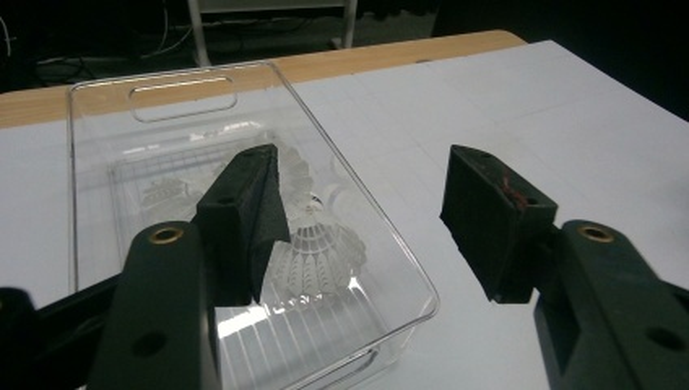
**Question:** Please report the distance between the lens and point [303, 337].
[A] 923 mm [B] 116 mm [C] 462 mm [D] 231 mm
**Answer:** [D] 231 mm

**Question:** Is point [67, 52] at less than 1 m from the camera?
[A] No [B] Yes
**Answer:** [A] No

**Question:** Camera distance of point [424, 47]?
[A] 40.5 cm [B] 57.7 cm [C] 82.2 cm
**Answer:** [B] 57.7 cm

